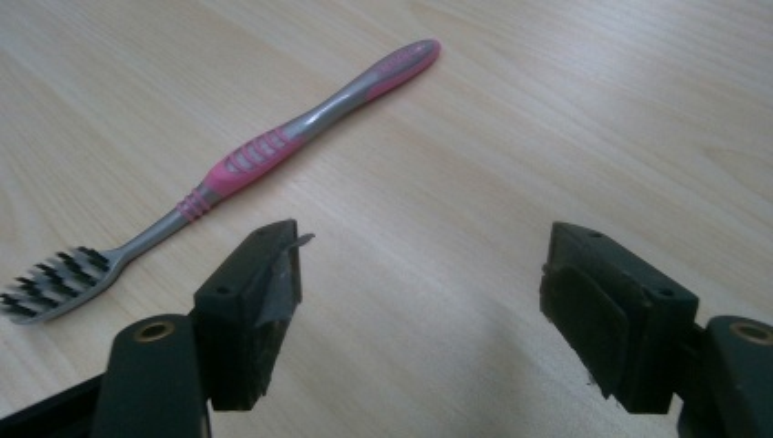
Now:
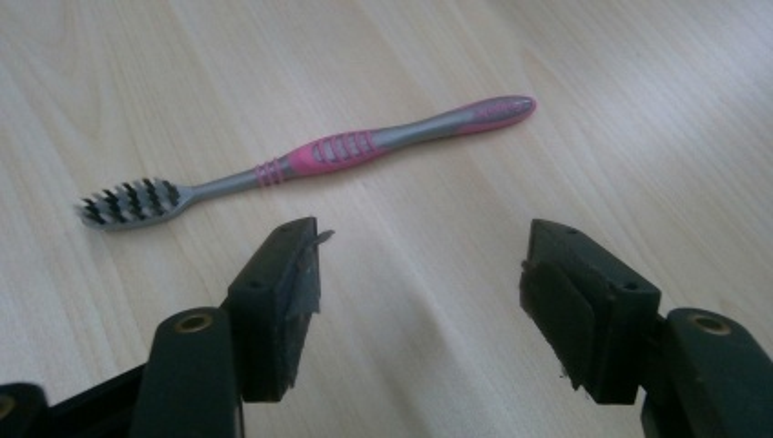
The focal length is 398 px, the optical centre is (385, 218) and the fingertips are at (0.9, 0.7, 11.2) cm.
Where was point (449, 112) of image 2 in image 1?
[353, 81]
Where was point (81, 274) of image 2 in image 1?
[29, 376]
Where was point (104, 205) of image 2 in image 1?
[22, 293]
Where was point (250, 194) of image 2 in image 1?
[183, 233]
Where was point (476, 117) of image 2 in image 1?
[382, 75]
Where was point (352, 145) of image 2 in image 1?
[265, 146]
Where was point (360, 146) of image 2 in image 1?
[273, 144]
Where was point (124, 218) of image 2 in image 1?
[52, 300]
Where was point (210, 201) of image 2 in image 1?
[145, 255]
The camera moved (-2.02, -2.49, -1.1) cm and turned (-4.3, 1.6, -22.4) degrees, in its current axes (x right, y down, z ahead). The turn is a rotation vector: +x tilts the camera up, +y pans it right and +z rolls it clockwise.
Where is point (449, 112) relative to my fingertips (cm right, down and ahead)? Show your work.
In image 1: (353, 81)
Lens distortion: small
With the camera's turn undone = (353, 81) rotated by (4.3, -1.6, 22.4) degrees = (403, 43)
Shift in y = 43 − 112 = -69 px
Pixels from centre = 43 − 218 = -175 px
Depth = (focal length × move down − pixels from centre × move ahead) / shift = (398 × (-2.49) − (-175) × (-1.1)) / (-69) = (-991.02 − 192.5) / (-69) = -1183.52 / (-69) = 17.2 cm
Right of the camera = (x − centre x) × depth / focal length = (449 − 385) × 17.2 / 398 = 2.8 cm
Down from the camera = (y − centre y) × depth / focal length = (112 − 218) × 17.2 / 398 = -4.6 cm
Offset = (right, down, depth) − fingertips = (2.8, -4.6, 17.2) − (0.9, 0.7, 11.2) = (1.9, -5.3, 6.0) cm
Would closing now pinch that exact spot? no
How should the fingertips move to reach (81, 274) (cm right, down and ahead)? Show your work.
In image 1: (29, 376)
Lens distortion: small
With the camera's turn undone = (29, 376) rotated by (4.3, -1.6, 22.4) degrees = (-15, 197)
Shift in x = -15 − 81 = -96 px
Pixels from centre = -15 − 385 = -400 px
Depth = (focal length × move right − pixels from centre × move ahead) / shift = (398 × (-2.02) − (-400) × (-1.1)) / (-96) = (-803.96 − 440) / (-96) = -1243.96 / (-96) = 13.0 cm
Right of the camera = (x − centre x) × depth / focal length = (81 − 385) × 13.0 / 398 = -9.9 cm
Down from the camera = (y − centre y) × depth / focal length = (274 − 218) × 13.0 / 398 = 1.8 cm
Offset = (right, down, depth) − fingertips = (-9.9, 1.8, 13.0) − (0.9, 0.7, 11.2) = (-10.8, 1.1, 1.8) cm
Would closing now pinch that exact spot? no
